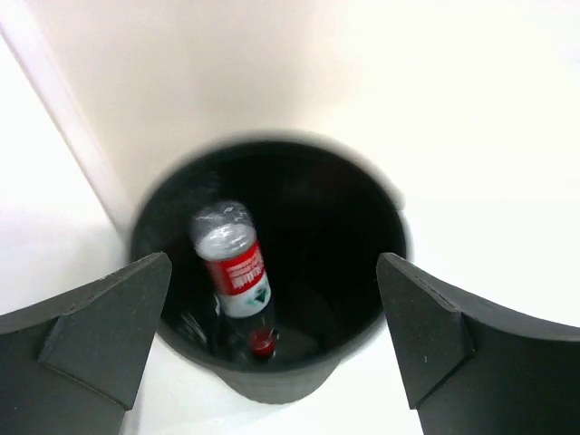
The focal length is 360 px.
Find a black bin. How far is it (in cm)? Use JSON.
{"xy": [324, 219], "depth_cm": 41.9}
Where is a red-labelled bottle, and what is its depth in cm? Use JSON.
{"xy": [227, 244], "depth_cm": 37.4}
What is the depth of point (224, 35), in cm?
41.3
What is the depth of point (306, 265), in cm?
49.2
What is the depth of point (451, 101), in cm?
52.1
